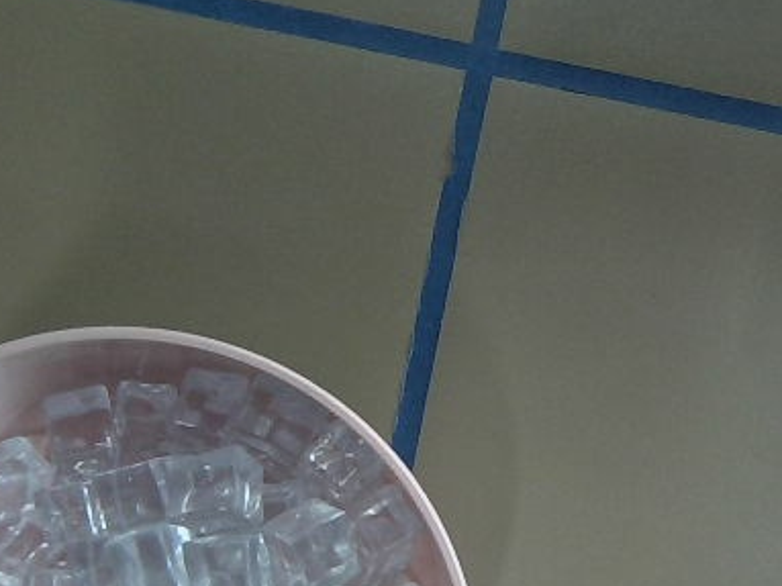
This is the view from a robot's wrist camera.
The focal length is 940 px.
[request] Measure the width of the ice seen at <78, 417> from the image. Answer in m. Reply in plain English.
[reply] The real-world width of the ice seen at <78, 417> is close to 0.021 m.
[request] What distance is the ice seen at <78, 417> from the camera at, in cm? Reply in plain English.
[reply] The camera sees the ice seen at <78, 417> at a depth of 30.9 cm.
